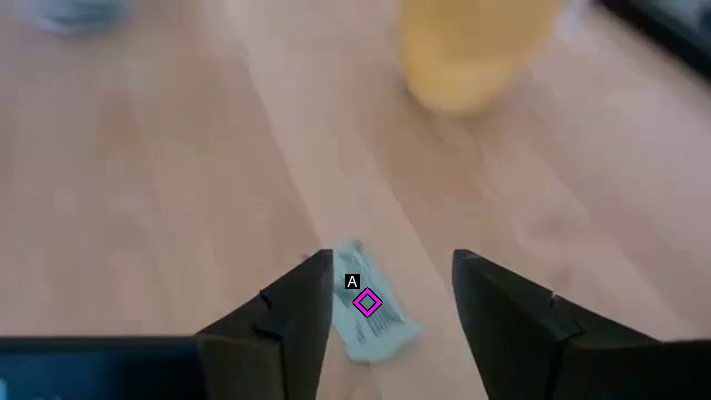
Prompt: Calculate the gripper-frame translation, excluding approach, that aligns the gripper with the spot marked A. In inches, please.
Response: left 0.3; down 1.6

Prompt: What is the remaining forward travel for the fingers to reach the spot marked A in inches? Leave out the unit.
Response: 1.4

